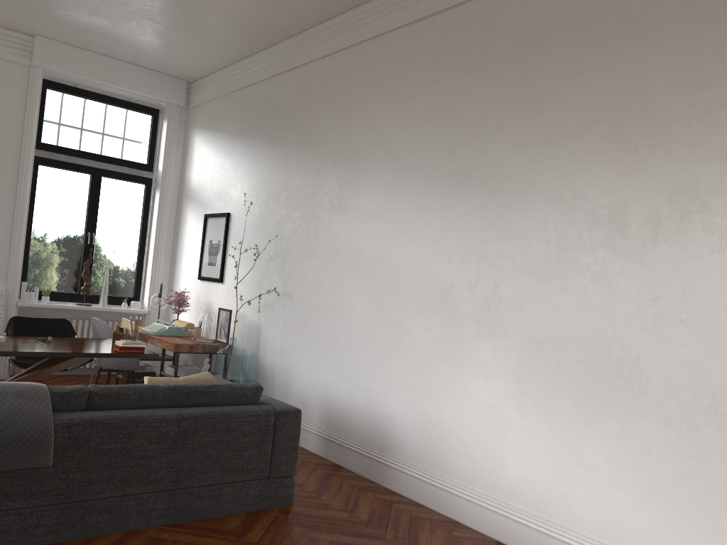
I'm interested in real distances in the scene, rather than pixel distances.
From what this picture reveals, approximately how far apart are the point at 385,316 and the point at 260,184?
255cm

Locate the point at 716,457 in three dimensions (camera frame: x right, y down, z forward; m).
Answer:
(1.71, 0.83, 3.04)

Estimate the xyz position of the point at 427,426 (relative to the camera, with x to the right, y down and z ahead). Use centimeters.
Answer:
(46, 102, 456)

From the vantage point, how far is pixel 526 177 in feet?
13.3

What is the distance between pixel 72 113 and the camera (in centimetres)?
790

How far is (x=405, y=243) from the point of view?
490 cm

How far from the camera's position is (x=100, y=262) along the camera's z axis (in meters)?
8.21

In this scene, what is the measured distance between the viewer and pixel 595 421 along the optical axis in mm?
3545

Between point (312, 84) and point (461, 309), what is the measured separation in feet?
9.87

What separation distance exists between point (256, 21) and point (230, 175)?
1.82 m

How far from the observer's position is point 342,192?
5.60m

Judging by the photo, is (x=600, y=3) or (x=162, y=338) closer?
(x=600, y=3)

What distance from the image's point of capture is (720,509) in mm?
3010

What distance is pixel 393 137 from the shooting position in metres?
5.12

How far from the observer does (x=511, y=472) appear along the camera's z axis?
3954mm

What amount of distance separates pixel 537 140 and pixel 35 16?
18.5 feet

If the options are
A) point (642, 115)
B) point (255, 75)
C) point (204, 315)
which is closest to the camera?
point (642, 115)

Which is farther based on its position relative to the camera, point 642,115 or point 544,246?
point 544,246

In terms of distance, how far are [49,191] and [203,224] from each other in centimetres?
196

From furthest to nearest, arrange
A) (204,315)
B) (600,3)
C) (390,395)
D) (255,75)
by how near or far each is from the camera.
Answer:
(204,315)
(255,75)
(390,395)
(600,3)

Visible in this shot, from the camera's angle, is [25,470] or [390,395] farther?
[390,395]

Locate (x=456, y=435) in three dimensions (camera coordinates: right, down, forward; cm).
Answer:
(64, 103, 433)

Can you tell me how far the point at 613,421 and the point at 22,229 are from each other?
6.77 metres
